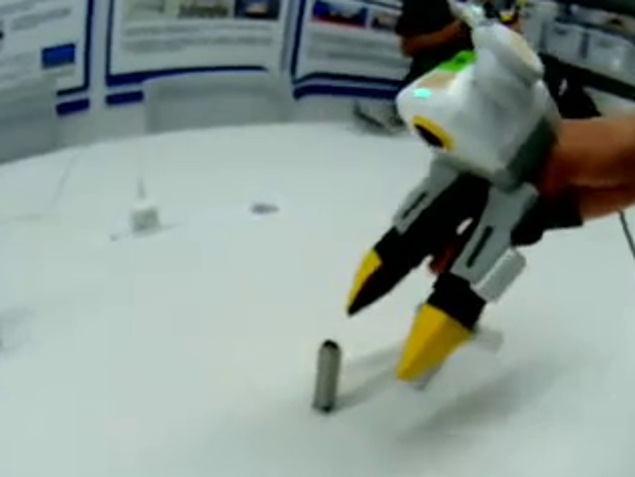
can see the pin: yes
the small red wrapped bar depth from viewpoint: not in frame
